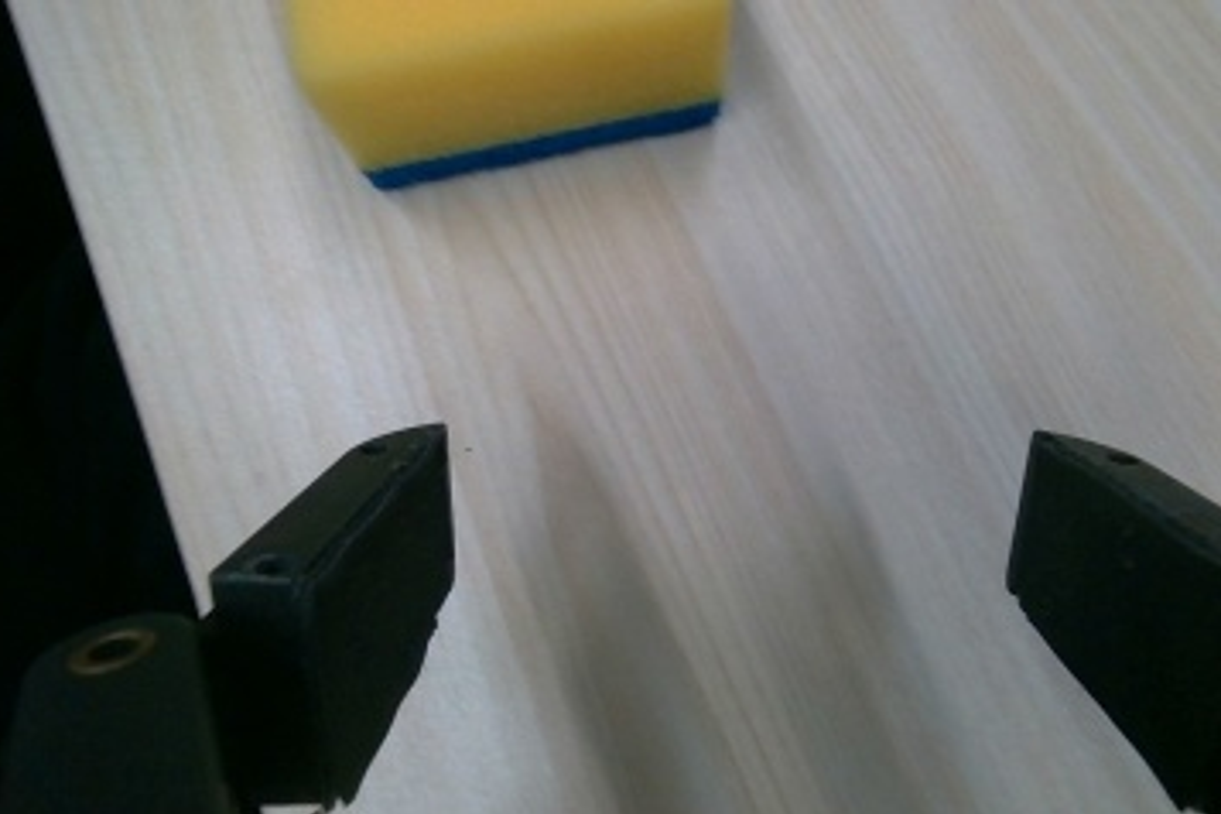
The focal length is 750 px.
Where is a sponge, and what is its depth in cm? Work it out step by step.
Location: (456, 87)
Edges: (309, 94), (719, 94)
Size in the image = 719 - 309 = 410 px
True size: about 7.2 cm
Depth = focal length * true size / size in the image = 750 * 7.2 / 410 = 13.2 cm
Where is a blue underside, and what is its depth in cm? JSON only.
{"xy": [689, 117], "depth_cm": 14.7}
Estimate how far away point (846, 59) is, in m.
0.151
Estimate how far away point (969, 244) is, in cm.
14.3
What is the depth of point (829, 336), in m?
0.140
